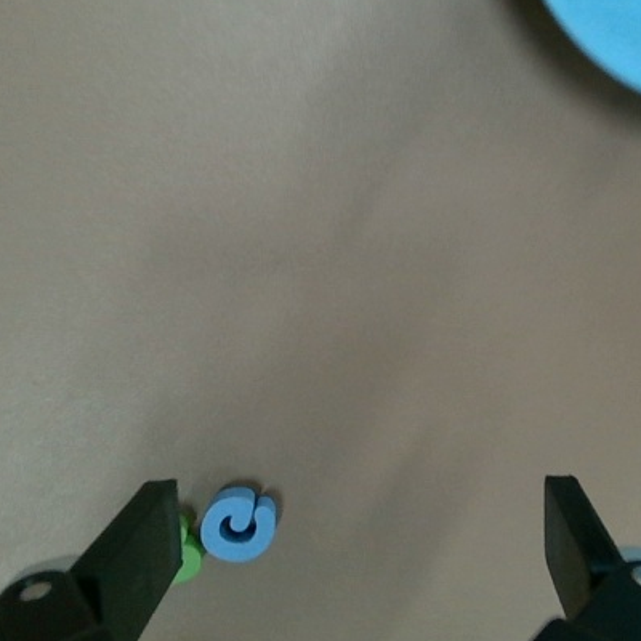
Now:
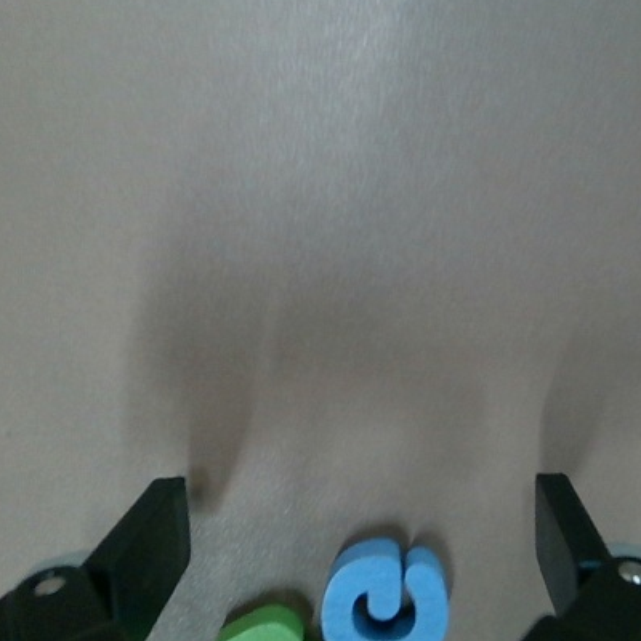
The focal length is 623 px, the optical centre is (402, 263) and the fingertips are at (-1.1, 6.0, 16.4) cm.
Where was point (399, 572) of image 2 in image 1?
[252, 508]
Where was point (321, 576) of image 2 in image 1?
[205, 501]
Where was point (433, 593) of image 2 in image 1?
[268, 522]
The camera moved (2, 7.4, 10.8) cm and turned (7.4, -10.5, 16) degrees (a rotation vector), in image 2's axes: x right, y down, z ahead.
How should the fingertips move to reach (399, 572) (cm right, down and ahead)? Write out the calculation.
Same point in image 1: (252, 508)
Lens distortion: small
With the camera's turn undone = (252, 508) rotated by (-7.4, 10.5, -16) degrees = (449, 618)
Shift in x = 449 − 399 = 50 px
Pixels from centre = 449 − 402 = 47 px
Depth = (focal length × move right − pixels from centre × move ahead) ÷ shift = (623 × 2 − 47 × 10.8) ÷ 50 = (1246 − 507.6) ÷ 50 = 738.4 ÷ 50 = 14.8 cm
Right of the camera = (x − centre x) × depth ÷ focal length = (399 − 402) × 14.8 ÷ 623 = -0.1 cm
Down from the camera = (y − centre y) × depth ÷ focal length = (572 − 263) × 14.8 ÷ 623 = 7.3 cm
Offset = (right, down, depth) − fingertips = (-0.1, 7.3, 14.8) − (-1.1, 6.0, 16.4) = (1.0, 1.3, -1.6) cm
Would closing now pinch that exact spot? maybe
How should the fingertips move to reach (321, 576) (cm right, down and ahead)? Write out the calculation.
Same point in image 1: (205, 501)
Lens distortion: small
With the camera's turn undone = (205, 501) rotated by (-7.4, 10.5, -16) degrees = (401, 620)
Shift in x = 401 − 321 = 80 px
Pixels from centre = 401 − 402 = -1 px
Depth = (focal length × move right − pixels from centre × move ahead) ÷ shift = (623 × 2 − (-1) × 10.8) ÷ 80 = (1246 − (-10.8)) ÷ 80 = 1256.8 ÷ 80 = 15.7 cm
Right of the camera = (x − centre x) × depth ÷ focal length = (321 − 402) × 15.7 ÷ 623 = -2.0 cm
Down from the camera = (y − centre y) × depth ÷ focal length = (576 − 263) × 15.7 ÷ 623 = 7.9 cm
Offset = (right, down, depth) − fingertips = (-2.0, 7.9, 15.7) − (-1.1, 6.0, 16.4) = (-0.9, 1.9, -0.7) cm
Would closing now pinch that exact spot? no
